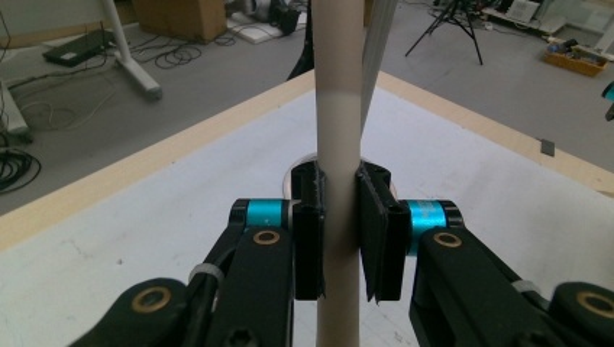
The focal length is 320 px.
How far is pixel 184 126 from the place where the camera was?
148.9 centimetres

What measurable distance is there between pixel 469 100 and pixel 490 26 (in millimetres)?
1567

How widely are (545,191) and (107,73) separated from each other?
207.3 centimetres

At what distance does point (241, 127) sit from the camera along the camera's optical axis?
1.616 feet

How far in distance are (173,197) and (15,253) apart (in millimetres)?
156

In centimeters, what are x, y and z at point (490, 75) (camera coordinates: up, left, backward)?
(68.5, -128.1, -218.7)

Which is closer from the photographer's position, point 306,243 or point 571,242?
point 306,243

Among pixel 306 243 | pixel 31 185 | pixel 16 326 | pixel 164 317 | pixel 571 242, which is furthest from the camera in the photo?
pixel 31 185

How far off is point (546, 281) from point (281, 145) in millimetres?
366

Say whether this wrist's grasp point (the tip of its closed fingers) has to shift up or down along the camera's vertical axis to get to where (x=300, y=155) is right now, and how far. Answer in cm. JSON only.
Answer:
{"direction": "up", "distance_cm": 3.4}

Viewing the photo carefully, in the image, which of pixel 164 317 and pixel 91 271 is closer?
pixel 164 317

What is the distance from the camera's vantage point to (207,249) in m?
0.337

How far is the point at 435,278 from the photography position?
6.3 centimetres

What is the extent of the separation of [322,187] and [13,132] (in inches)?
67.51

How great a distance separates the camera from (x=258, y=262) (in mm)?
62

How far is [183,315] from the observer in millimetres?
52

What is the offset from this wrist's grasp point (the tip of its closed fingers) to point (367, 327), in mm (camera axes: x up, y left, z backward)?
(-137, -47, -180)

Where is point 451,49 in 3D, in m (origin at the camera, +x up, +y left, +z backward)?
(0.976, -1.133, -2.464)

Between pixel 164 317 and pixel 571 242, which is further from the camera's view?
pixel 571 242

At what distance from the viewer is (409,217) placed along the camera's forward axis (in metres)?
0.076

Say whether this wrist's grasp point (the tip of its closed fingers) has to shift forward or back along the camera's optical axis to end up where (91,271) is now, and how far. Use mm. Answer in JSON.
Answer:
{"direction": "forward", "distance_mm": 196}

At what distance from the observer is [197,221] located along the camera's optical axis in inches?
14.22

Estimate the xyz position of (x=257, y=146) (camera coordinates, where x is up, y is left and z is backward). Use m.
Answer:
(0.040, 0.074, -0.465)

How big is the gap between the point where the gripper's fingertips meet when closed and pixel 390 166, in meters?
0.361

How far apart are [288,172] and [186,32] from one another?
83.25 inches

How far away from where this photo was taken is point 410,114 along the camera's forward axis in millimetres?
563

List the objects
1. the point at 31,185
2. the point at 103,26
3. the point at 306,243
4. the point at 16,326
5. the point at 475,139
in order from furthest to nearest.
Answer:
1. the point at 103,26
2. the point at 31,185
3. the point at 475,139
4. the point at 16,326
5. the point at 306,243
